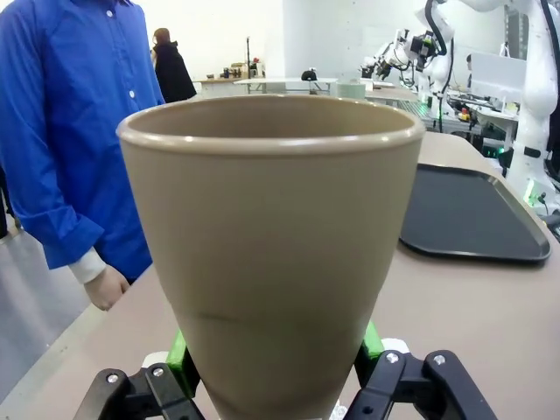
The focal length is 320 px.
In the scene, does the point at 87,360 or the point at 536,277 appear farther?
the point at 536,277

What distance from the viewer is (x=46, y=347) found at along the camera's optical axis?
1201 mm

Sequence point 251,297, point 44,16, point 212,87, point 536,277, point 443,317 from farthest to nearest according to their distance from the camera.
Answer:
point 212,87 > point 44,16 > point 536,277 > point 443,317 > point 251,297

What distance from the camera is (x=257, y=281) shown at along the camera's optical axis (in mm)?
61

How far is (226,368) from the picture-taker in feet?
0.265

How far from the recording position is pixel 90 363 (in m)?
0.237

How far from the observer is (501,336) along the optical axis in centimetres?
24.3

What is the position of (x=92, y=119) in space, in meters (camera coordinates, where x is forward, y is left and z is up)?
(0.463, 0.319, 0.161)

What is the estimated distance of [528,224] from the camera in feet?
1.341

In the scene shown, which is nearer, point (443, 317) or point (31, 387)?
point (443, 317)

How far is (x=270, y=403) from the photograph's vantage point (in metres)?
0.089

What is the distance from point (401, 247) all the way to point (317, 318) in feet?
1.177

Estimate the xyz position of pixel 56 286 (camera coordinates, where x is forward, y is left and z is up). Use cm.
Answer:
(162.8, 140.6, -46.5)

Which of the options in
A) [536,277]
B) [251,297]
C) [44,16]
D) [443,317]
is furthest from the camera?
[44,16]

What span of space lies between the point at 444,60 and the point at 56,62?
2.395 meters

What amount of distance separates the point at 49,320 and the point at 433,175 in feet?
6.254

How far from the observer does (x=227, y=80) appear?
4.037 metres

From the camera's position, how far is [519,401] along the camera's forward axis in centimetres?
17.6

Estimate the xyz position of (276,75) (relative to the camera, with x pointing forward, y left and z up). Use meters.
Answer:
(3.834, 0.018, 1.771)

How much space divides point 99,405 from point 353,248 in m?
0.086

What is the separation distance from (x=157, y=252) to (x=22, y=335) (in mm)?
1934

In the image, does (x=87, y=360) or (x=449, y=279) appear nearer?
(x=87, y=360)

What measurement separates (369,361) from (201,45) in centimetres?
544.5
